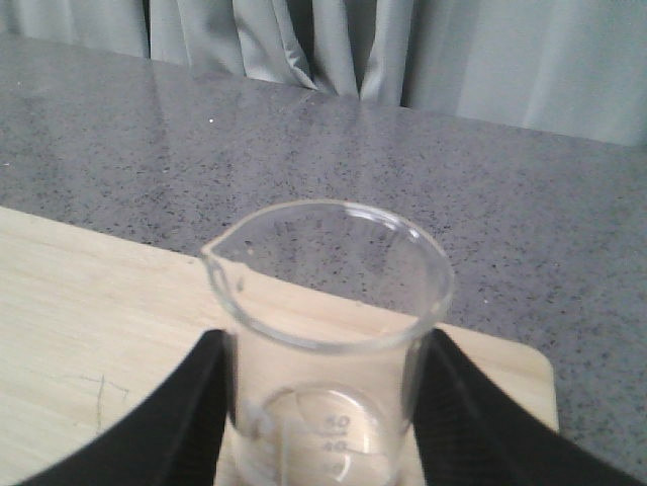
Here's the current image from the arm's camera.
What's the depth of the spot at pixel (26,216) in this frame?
Roughly 22 cm from the viewpoint.
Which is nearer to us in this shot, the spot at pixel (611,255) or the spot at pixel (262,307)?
the spot at pixel (262,307)
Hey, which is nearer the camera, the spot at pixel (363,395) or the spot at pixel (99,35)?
Going with the spot at pixel (363,395).
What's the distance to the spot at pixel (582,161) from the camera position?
I'd estimate 38 cm.
